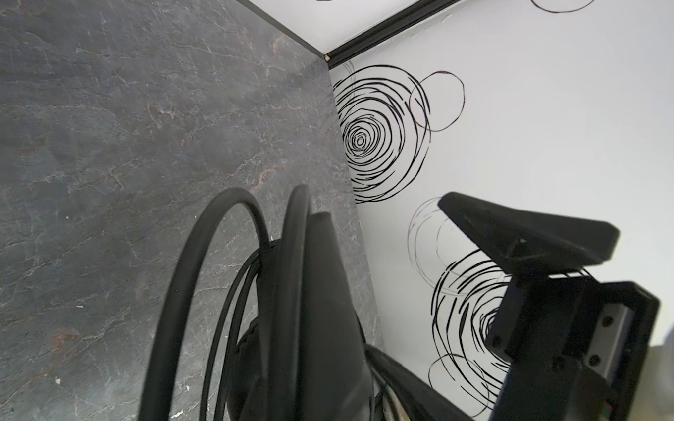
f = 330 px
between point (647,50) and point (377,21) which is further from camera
point (377,21)
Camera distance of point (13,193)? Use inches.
8.7 inches
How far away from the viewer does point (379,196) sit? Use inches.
33.1 inches
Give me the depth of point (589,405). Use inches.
6.6 inches
